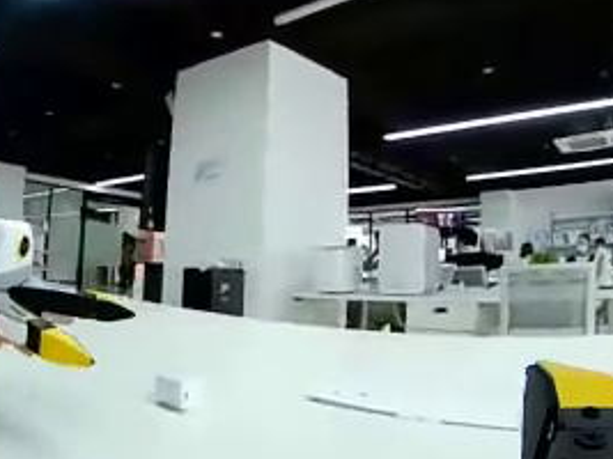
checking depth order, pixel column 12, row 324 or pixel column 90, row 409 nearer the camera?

Pixel column 12, row 324.

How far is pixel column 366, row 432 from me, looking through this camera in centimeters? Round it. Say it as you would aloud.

Forty-six centimetres.

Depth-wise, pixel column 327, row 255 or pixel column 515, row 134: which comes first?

Pixel column 327, row 255.

